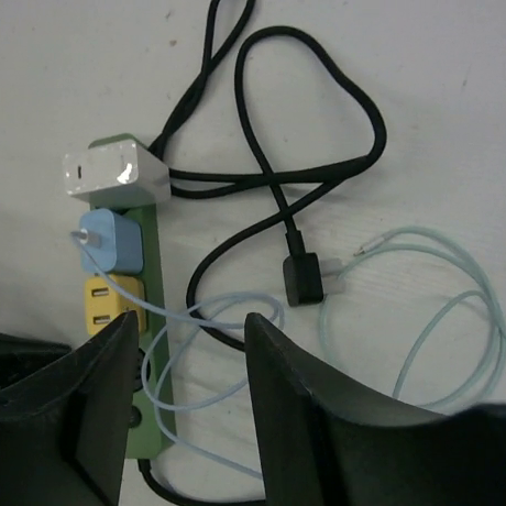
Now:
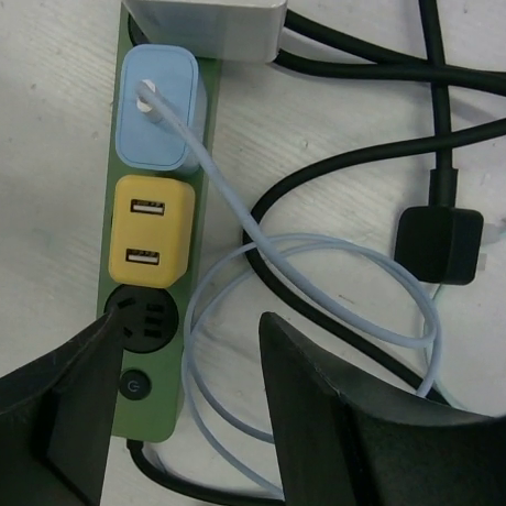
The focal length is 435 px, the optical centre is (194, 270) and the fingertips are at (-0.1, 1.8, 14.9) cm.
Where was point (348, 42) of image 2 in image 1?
[215, 177]
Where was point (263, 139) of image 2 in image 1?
[190, 242]
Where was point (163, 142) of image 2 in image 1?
[104, 256]
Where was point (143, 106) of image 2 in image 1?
[83, 241]
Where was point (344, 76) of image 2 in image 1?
[221, 194]
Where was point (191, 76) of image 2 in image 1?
[111, 221]
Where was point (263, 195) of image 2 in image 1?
[193, 273]
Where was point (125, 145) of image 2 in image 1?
[86, 263]
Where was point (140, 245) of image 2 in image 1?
[101, 313]
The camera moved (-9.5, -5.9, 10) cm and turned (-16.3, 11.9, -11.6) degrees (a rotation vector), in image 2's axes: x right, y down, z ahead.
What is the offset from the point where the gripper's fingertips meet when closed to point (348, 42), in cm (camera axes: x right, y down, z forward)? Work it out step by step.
In image 1: (215, 177)
Lens distortion: small
Without the rotation = (215, 177) rotated by (16.3, -11.9, 11.6) degrees = (156, 32)
Disparity in x = 156 - 348 = -192 px
Pixels from centre = 156 - 194 = -38 px
Depth = (focal length * move right - pixels from centre * move ahead) / disparity = (435 * (-9.5) - (-38) * 10) / (-192) = (-4132.5 - (-380)) / (-192) = -3752.5 / (-192) = 19.5 cm
Right of the camera ≈ 7.0 cm
Down from the camera ≈ -10.4 cm
Offset = (right, down, depth) - fingertips = (7.0, -10.4, 19.5) - (-0.1, 1.8, 14.9) = (7.1, -12.2, 4.6) cm
If I closed now, would that point be between the fingertips? no
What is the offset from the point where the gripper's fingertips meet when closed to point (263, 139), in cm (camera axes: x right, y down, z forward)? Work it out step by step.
In image 1: (190, 242)
Lens distortion: small
Without the rotation = (190, 242) rotated by (16.3, -11.9, 11.6) degrees = (115, 100)
Disparity in x = 115 - 263 = -148 px
Pixels from centre = 115 - 194 = -79 px
Depth = (focal length * move right - pixels from centre * move ahead) / disparity = (435 * (-9.5) - (-79) * 10) / (-148) = (-4132.5 - (-790)) / (-148) = -3342.5 / (-148) = 22.6 cm
Right of the camera = (x - centre x) * depth / focal length = (263 - 194) * 22.6 / 435 = 3.6 cm
Down from the camera = (y - centre y) * depth / focal length = (139 - 270) * 22.6 / 435 = -6.8 cm
Offset = (right, down, depth) - fingertips = (3.6, -6.8, 22.6) - (-0.1, 1.8, 14.9) = (3.7, -8.6, 7.7) cm
If I closed now, would that point be between the fingertips? no
